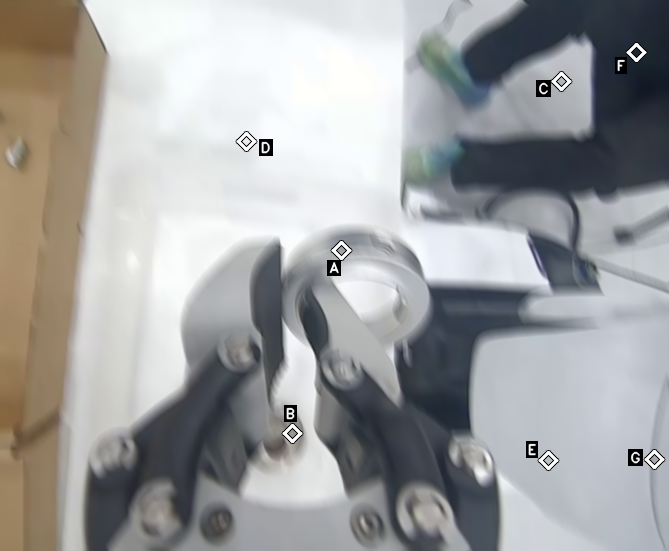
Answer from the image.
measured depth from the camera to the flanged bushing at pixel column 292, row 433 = 12 in
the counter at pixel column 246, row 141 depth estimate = 13 in
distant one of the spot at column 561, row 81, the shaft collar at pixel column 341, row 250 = The spot at column 561, row 81
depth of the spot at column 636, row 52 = 30 in
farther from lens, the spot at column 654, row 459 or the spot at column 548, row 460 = The spot at column 548, row 460
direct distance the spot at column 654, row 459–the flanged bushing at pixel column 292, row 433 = 10 in
